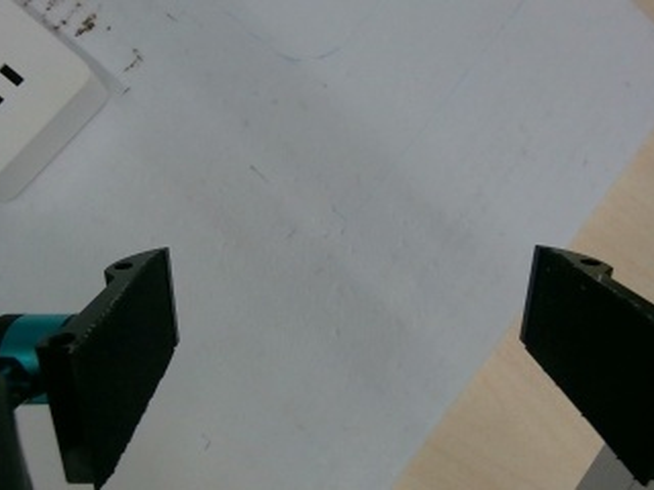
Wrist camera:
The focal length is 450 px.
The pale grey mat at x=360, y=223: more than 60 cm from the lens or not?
no
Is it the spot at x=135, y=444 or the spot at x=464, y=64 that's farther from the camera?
the spot at x=464, y=64
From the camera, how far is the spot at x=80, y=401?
6.2 cm
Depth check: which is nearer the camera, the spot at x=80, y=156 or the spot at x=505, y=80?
the spot at x=80, y=156
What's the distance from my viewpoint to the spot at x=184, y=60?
25.6 cm
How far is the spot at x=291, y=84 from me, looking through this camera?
26.8 cm
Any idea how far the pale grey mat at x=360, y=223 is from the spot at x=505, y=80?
13.7 cm
